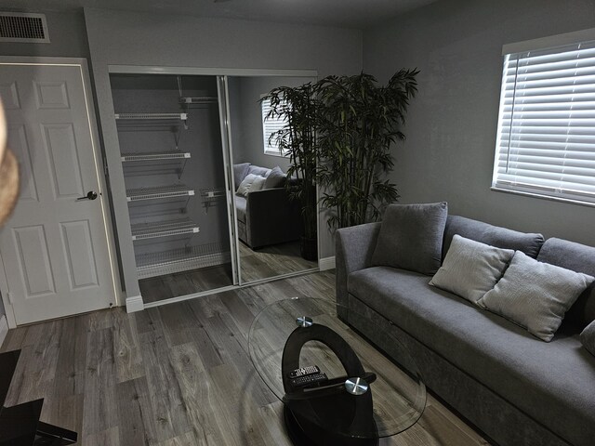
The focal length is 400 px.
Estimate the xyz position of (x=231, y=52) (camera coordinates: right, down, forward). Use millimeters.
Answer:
(-560, -1458, 3418)

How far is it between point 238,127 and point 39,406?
276cm

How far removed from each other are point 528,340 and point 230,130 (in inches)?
107

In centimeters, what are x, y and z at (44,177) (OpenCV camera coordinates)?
(-199, -35, 314)

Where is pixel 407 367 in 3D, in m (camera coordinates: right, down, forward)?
(0.54, 0.71, 1.96)

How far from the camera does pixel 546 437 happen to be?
1.65 m

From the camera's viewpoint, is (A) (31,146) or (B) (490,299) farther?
(A) (31,146)

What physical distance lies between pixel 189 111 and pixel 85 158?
1133mm

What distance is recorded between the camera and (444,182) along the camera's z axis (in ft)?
10.8

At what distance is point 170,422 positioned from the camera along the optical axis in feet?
7.12

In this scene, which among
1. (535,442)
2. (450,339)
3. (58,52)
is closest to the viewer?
(535,442)

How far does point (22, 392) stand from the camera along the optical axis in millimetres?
2445

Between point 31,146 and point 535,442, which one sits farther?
point 31,146

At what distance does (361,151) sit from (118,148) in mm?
2124

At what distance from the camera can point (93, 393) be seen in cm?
241

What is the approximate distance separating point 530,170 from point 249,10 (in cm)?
237

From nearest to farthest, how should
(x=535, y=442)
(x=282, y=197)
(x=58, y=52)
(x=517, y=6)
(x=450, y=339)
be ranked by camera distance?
(x=535, y=442)
(x=450, y=339)
(x=517, y=6)
(x=58, y=52)
(x=282, y=197)

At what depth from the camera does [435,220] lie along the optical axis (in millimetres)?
2848

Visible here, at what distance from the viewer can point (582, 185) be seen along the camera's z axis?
239cm

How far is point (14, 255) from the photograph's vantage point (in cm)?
316

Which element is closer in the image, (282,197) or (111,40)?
(111,40)

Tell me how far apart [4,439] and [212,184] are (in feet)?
9.82

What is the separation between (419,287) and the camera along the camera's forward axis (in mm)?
2590
